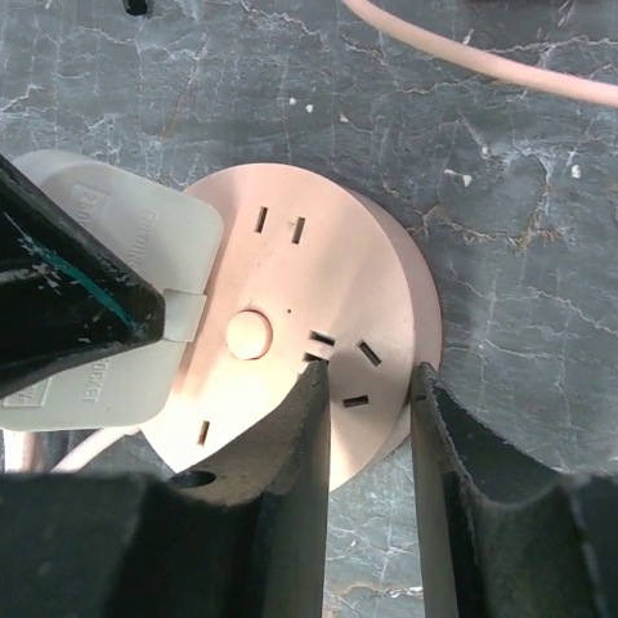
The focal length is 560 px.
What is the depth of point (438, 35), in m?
0.173
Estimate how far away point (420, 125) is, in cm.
17.5
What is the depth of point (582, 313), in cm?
15.8
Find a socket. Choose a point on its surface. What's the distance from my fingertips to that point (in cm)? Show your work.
Where the fingertips would meet: pixel (373, 373), depth ≈ 15.0 cm
Socket: pixel (319, 292), depth ≈ 15.2 cm
Forward = object depth − fingertip depth = 15.2 − 15.0 = 0.2 cm
Right of the fingertips ≈ -1.5 cm
Down from the fingertips ≈ -2.2 cm
Total distance = √(forward² + right² + down²) = √(0.2² + (-1.5)² + (-2.2)²) = 2.7 cm
